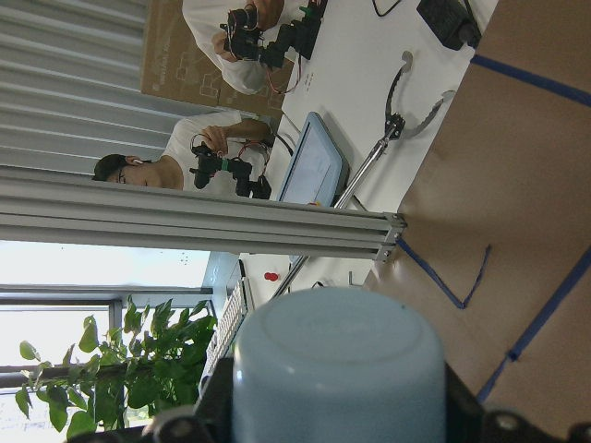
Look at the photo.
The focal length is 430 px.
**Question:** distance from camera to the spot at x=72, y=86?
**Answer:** I'd say 2938 mm.

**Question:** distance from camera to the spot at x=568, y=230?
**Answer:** I'd say 389 mm.

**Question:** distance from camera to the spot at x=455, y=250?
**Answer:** I'd say 504 mm.

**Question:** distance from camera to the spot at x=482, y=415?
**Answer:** I'd say 111 mm.

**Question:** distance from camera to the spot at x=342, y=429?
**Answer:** I'd say 97 mm.

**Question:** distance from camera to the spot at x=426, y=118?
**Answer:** I'd say 659 mm.

